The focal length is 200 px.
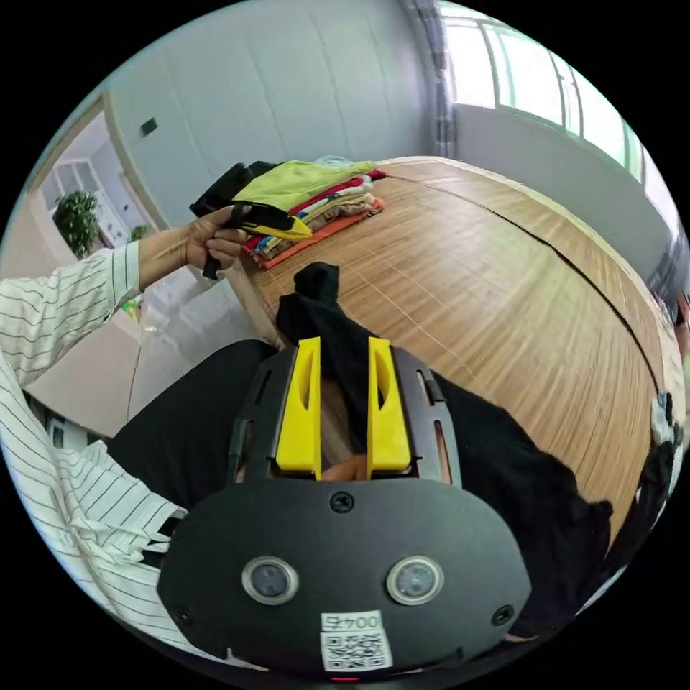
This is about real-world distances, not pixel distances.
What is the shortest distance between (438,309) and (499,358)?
0.140 metres

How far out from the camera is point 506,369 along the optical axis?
0.904 feet

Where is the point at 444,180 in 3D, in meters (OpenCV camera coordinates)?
(0.488, -0.859, 0.725)

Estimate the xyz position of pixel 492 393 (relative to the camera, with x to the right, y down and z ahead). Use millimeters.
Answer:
(225, 65, 263)

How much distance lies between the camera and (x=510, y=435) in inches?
8.48

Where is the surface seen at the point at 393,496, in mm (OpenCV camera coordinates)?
(13, 39, 46)

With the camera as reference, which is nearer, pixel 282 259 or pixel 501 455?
pixel 501 455

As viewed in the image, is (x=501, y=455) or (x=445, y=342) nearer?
(x=501, y=455)

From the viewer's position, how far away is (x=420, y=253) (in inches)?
17.26

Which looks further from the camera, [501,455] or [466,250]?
[466,250]

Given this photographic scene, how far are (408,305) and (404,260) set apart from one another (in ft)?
0.466

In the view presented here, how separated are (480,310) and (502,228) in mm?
439

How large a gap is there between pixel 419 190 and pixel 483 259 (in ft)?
1.691

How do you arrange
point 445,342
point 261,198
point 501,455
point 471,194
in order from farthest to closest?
point 471,194 > point 261,198 > point 445,342 > point 501,455

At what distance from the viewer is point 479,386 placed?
27.2 centimetres

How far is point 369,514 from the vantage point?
42 millimetres

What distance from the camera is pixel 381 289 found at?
390 mm

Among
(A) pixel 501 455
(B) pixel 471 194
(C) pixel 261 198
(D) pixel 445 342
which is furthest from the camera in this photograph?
(B) pixel 471 194

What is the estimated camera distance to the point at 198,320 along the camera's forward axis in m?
1.396

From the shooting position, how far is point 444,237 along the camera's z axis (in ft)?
1.526

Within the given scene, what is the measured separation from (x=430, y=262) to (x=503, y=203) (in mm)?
691

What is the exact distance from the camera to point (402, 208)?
576mm

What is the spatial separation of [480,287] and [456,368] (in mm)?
210
